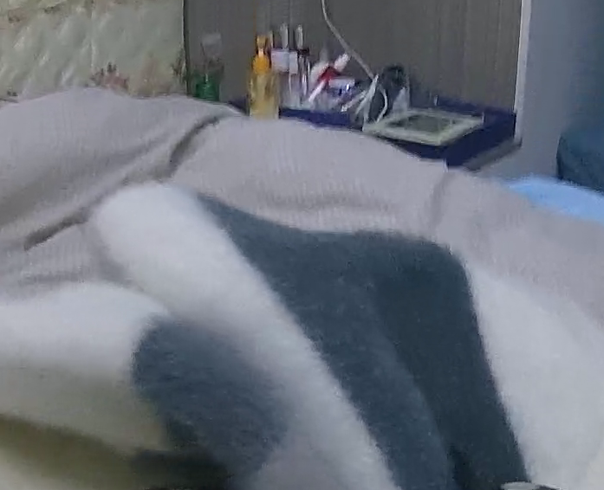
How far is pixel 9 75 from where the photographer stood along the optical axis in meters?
0.850

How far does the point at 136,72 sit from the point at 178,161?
531mm

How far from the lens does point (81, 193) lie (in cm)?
53.0

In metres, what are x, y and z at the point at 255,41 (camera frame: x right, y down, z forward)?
(-0.097, -0.409, 1.243)

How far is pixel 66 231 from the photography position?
503 mm

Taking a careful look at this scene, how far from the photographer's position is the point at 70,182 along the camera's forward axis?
52.9cm

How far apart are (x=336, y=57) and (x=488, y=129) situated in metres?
0.413

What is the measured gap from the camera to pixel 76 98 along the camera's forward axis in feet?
1.935

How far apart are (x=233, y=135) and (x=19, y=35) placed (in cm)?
49.1

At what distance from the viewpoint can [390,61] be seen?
1316mm

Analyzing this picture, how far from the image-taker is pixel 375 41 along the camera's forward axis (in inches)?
52.16

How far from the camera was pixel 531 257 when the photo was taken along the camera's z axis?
0.391 metres

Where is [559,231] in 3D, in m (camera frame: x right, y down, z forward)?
(0.182, -0.012, 0.432)

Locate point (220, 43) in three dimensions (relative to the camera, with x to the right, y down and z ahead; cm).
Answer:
(-15.7, -38.4, 117.9)

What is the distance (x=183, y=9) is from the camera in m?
1.075
